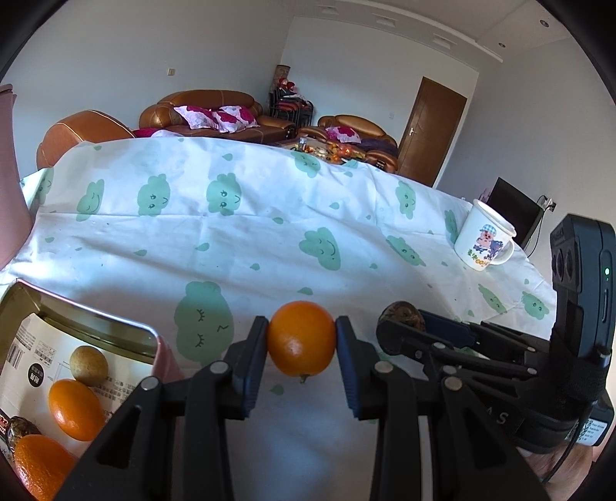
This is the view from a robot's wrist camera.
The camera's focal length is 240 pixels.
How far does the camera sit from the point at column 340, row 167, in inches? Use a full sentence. From the viewpoint of this photo, the point at column 340, row 167 is 12.8 in away.
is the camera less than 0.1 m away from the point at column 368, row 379 Yes.
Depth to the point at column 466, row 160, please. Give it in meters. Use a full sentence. The point at column 466, row 160 sits 2.709 m from the camera.
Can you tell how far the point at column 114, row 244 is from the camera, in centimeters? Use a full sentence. From the viewpoint of this photo, the point at column 114, row 244 is 18.0 cm away.
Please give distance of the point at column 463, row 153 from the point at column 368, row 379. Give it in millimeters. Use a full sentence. Measured point to point, the point at column 463, row 153 and the point at column 368, row 379 are 4181 mm apart.
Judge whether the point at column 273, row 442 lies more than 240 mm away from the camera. No.
